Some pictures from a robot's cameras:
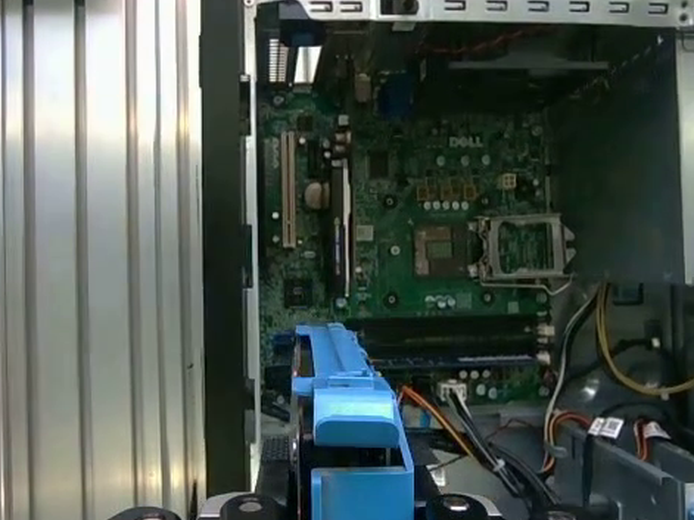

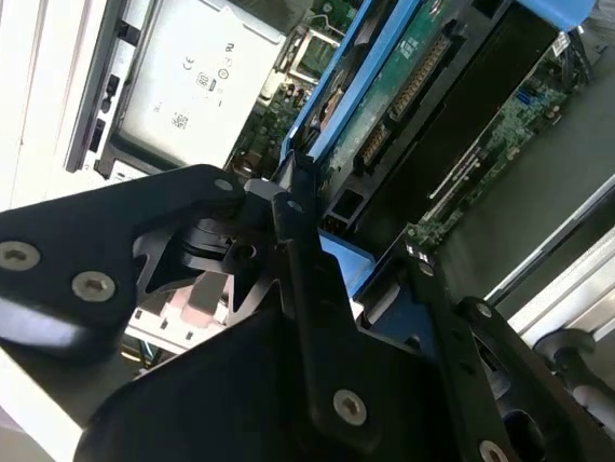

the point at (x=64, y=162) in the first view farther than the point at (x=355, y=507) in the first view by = 12.5 inches
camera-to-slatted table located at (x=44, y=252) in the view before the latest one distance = 17.1 inches
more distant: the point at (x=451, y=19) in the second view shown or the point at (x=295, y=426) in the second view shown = the point at (x=451, y=19) in the second view shown
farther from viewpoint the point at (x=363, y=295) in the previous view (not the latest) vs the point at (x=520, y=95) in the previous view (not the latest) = the point at (x=363, y=295) in the previous view (not the latest)
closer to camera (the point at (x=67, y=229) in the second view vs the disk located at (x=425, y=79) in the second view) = the point at (x=67, y=229) in the second view
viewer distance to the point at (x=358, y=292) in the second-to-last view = 17.6 inches
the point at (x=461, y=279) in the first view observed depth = 18.0 inches
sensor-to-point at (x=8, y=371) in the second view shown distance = 2.4 inches
